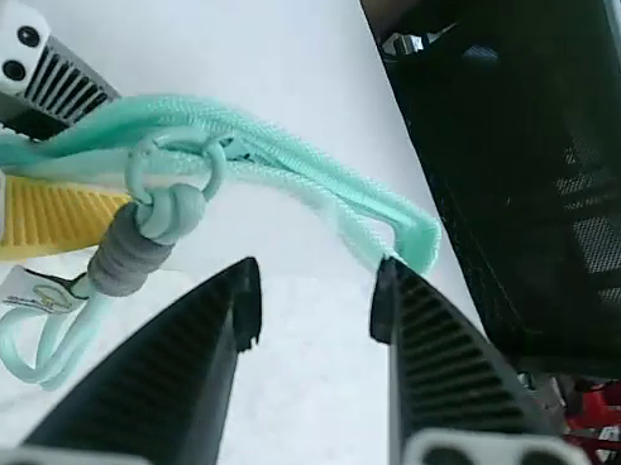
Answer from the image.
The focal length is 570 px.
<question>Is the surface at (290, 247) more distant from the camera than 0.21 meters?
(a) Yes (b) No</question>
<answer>(a) Yes</answer>
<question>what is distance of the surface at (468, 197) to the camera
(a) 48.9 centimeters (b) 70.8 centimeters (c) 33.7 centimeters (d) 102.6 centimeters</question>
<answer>(b) 70.8 centimeters</answer>
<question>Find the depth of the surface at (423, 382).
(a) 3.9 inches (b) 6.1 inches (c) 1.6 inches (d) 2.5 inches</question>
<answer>(a) 3.9 inches</answer>
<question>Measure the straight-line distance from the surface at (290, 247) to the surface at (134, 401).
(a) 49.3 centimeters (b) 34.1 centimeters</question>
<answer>(b) 34.1 centimeters</answer>
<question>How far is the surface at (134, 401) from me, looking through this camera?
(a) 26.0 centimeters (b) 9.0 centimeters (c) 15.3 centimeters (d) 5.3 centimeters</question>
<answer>(b) 9.0 centimeters</answer>
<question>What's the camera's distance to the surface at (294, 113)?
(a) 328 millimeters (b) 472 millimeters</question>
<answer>(b) 472 millimeters</answer>
